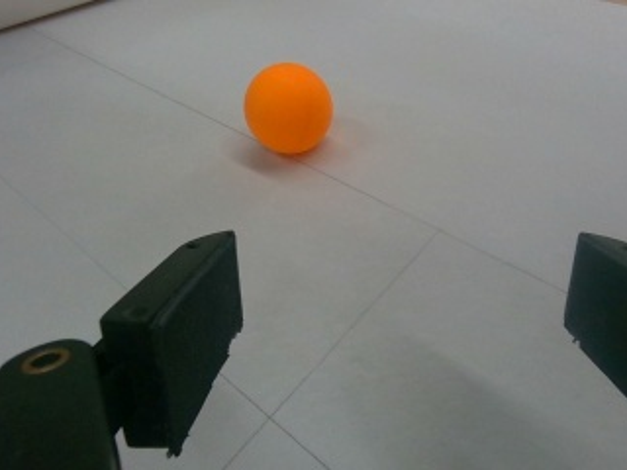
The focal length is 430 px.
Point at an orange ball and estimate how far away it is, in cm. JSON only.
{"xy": [287, 102], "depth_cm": 18.0}
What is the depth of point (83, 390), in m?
0.06
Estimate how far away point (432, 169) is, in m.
0.20
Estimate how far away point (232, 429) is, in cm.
11.9
